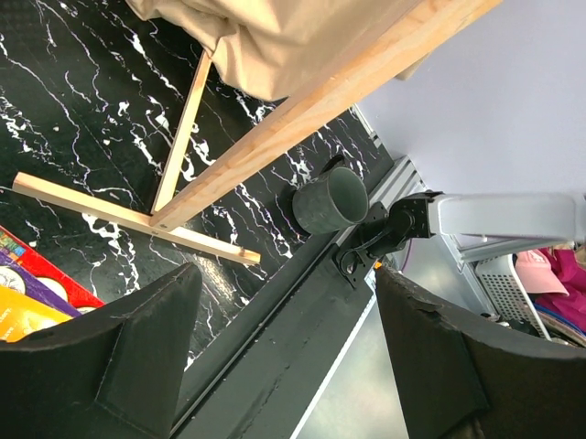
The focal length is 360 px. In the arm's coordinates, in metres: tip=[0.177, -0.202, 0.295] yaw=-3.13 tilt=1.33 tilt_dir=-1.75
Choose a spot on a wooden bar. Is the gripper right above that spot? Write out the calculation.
Wooden bar: pixel (27, 185)
Where the gripper would land: (109, 325)
Offset right in the picture ~ -0.099 m
Offset up in the picture ~ 0.114 m
Picture right, in the arm's axes = (cos(yaw), sin(yaw)) = (cos(-3.13), sin(-3.13)) = (-1.000, -0.012)
Picture up, in the arm's axes = (-sin(yaw), cos(yaw)) = (0.012, -1.000)
Move = offset right * picture right + offset up * picture up = -0.099 * (-1.000, -0.012) + 0.114 * (0.012, -1.000) = (0.100, -0.113) m
Goal = tip + move = (0.177, -0.202) + (0.100, -0.113) = (0.277, -0.315) m
Length of the move = sqrt(0.100**2 + (-0.113)**2) = 0.151 m
Lined up (within 0.02 m)? 0.151 >= 0.02, so no
